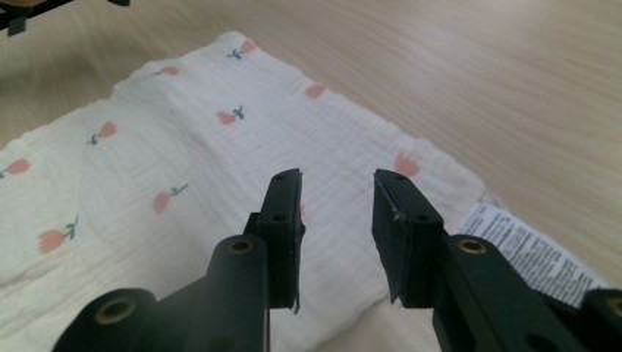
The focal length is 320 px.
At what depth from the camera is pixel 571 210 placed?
166 millimetres

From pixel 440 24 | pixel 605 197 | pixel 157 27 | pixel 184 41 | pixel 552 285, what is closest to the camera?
pixel 552 285

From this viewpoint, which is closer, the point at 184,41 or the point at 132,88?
the point at 132,88

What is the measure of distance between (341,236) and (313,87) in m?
0.131

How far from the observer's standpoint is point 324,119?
23.1 centimetres

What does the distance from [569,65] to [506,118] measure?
0.074 metres

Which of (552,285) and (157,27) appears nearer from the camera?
(552,285)

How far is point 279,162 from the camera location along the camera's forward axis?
0.214 metres

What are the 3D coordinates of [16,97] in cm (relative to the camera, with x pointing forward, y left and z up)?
(31.3, 29.0, 7.9)

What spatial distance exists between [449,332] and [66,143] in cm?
30.5

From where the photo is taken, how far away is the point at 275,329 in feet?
0.506

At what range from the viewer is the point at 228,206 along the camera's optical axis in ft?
0.654

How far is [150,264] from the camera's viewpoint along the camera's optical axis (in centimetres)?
18.4

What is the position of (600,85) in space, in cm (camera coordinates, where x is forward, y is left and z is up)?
(21.1, -19.4, 6.1)

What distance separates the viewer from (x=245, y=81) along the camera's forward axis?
0.272 meters

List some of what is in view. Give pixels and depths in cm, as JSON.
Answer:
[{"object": "white care label", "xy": [531, 254], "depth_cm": 15.6}]

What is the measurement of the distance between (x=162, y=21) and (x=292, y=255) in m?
0.386

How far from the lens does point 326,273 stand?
16.6 centimetres
